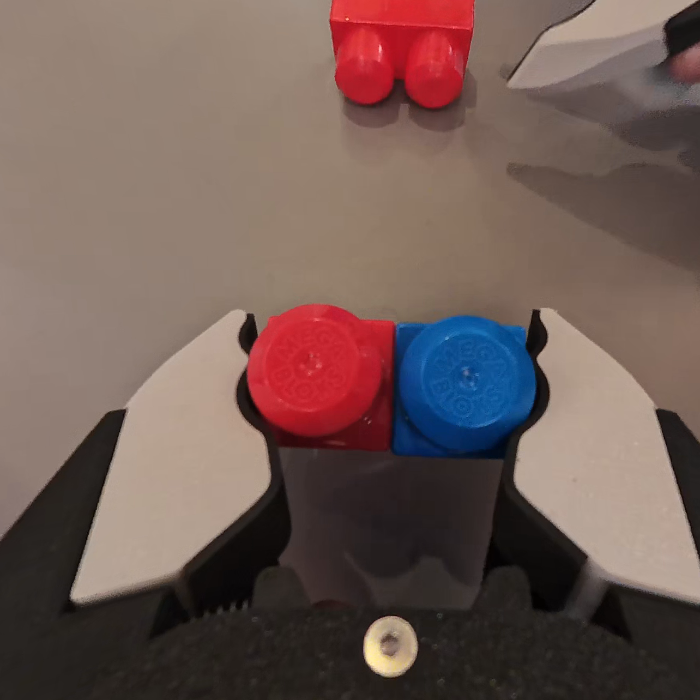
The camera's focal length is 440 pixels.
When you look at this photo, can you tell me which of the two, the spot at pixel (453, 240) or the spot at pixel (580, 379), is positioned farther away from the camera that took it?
spot at pixel (453, 240)
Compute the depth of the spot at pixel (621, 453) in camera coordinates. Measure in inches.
2.9
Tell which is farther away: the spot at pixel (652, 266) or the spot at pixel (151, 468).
spot at pixel (652, 266)
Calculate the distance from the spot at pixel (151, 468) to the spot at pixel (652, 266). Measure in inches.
7.7
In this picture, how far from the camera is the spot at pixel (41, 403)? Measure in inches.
7.0
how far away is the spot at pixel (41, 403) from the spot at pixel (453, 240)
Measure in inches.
6.8
